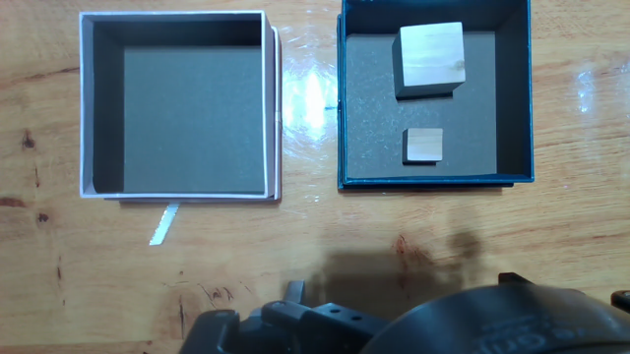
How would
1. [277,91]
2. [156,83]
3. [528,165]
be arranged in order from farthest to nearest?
[156,83] → [277,91] → [528,165]

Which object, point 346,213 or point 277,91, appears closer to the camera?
point 277,91

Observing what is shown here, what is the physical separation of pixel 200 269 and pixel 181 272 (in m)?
0.018

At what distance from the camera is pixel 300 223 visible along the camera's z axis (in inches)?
16.75

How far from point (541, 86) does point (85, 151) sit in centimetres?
40.5

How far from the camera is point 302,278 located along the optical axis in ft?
1.395

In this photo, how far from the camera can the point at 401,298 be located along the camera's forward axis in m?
0.425

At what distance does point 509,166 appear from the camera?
1.277ft

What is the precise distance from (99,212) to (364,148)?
0.850 ft

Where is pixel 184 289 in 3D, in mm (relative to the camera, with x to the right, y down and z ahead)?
(-131, 106, 426)

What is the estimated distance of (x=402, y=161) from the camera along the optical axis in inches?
16.46

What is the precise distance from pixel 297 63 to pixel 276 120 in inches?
2.72

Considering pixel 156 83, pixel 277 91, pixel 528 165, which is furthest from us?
pixel 156 83

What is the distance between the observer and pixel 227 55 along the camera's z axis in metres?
0.417

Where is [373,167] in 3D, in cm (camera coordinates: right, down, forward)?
(4.9, -1.1, 41.9)

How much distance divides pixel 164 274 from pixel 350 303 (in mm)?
180

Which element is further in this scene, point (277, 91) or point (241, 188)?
point (241, 188)

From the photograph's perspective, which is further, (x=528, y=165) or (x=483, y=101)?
(x=483, y=101)

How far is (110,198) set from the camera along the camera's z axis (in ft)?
1.145

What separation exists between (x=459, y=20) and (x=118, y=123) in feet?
1.038

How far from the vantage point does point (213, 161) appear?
0.419 m

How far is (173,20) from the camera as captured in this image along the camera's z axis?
35.6 cm

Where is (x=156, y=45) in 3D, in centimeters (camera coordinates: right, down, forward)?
(-15.4, -12.4, 41.7)
